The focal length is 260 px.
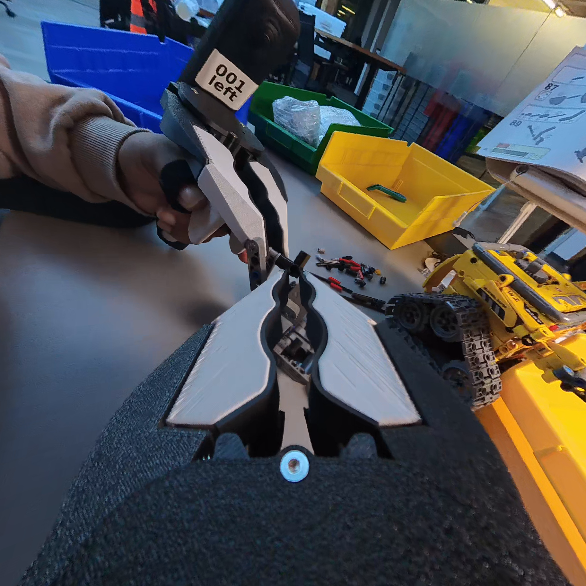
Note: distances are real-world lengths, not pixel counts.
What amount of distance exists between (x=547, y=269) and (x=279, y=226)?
0.858 ft

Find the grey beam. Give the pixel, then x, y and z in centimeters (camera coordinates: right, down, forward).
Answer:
(256, 261), at (-2.0, -1.8, 14.5)

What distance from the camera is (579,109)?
0.29m

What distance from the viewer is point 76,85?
1.231ft

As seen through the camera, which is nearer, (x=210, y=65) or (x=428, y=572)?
(x=428, y=572)

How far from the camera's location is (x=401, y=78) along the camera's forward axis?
4729mm

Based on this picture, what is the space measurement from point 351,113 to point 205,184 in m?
0.70

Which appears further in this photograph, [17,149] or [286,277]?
[17,149]

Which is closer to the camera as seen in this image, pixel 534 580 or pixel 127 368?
pixel 534 580

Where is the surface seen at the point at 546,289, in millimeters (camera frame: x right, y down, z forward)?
(207, -3, 207)

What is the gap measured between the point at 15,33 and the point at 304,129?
3.91 metres

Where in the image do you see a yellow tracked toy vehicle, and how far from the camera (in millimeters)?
[490, 307], 210 millimeters

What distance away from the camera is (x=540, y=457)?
19.4 cm

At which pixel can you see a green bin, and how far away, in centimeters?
(290, 134), 53.0 centimeters

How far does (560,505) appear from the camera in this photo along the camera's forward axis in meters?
0.19

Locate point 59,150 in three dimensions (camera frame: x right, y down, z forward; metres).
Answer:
(-0.198, -0.121, 0.227)

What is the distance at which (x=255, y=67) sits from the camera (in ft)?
0.65

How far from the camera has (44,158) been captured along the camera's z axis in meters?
0.23

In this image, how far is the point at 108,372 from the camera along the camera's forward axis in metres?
0.18

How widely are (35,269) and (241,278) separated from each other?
17.1cm
